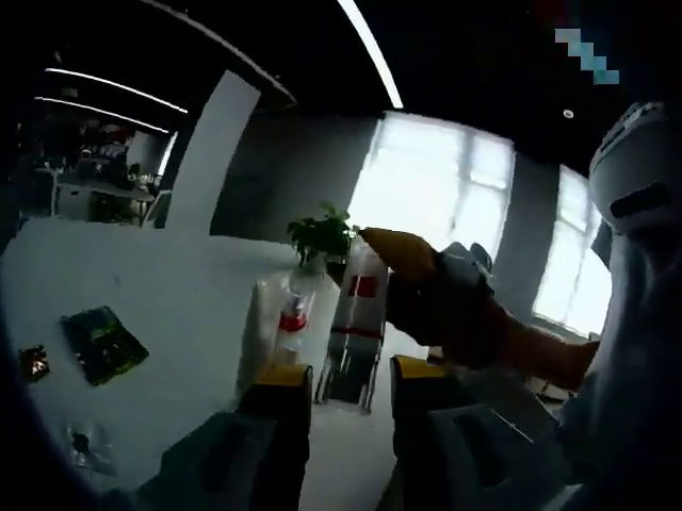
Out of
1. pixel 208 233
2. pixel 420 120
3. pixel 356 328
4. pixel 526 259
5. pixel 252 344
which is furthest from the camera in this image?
pixel 208 233

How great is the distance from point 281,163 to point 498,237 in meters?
2.95

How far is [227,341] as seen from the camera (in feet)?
1.13

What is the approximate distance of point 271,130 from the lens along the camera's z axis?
121.49 inches

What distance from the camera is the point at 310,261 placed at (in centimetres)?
106.0

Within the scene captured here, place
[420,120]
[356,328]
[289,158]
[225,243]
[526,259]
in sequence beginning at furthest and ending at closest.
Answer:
[289,158] > [420,120] > [526,259] > [225,243] > [356,328]

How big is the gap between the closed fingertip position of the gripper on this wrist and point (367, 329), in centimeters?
1.7

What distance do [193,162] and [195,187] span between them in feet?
1.08

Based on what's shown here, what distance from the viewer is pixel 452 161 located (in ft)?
7.46

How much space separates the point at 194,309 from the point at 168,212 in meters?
2.50

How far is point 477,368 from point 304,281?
31.79 inches

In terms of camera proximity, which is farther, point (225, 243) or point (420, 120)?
point (420, 120)

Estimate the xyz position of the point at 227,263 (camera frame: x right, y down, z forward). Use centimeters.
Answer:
(-44.2, 3.0, 76.4)

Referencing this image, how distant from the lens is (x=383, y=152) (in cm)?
255.8

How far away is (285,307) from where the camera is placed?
25.6 centimetres

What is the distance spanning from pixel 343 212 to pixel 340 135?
6.677 feet

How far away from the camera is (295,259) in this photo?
130.2 cm

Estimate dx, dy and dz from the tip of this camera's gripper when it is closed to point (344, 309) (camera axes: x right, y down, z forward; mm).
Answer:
(2, -19, 5)

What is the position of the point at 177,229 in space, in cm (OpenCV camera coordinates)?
(-208.5, -32.2, 221.9)

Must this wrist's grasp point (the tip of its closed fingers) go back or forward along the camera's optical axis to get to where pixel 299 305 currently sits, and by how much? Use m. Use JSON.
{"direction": "forward", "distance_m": 0.141}

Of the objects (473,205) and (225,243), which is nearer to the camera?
(225,243)

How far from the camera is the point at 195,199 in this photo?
232.7cm

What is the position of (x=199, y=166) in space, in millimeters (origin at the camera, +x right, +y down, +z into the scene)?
(-1794, -1093, 2198)

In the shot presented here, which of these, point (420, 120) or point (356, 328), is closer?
point (356, 328)

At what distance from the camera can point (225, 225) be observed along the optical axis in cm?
321.9

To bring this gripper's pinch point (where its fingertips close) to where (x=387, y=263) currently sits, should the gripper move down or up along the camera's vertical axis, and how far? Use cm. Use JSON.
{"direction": "up", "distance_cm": 4.5}

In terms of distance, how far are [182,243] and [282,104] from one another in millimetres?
3292
